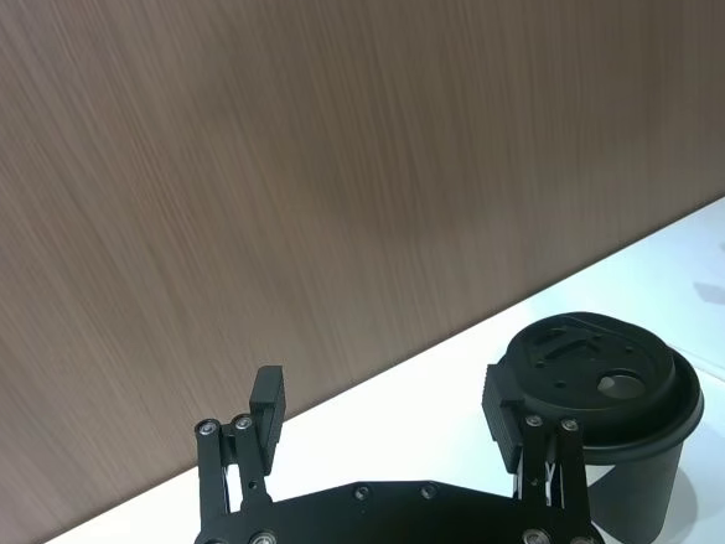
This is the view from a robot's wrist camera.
If you measured straight from the surface at [666, 291] to the surface at [519, 244] with a ruler, what would you get?
1: 63 mm 2: 135 mm 3: 30 mm
2: 135 mm
Tell me the distance from the viewpoint to the surface at [519, 244].
1: 857 mm 2: 1547 mm 3: 263 mm 4: 474 mm
4: 474 mm
What is the distance between the surface at [227, 254] and the surface at [604, 393], measured point to point?
1: 170 mm 2: 263 mm 3: 71 mm 4: 110 mm
2: 263 mm
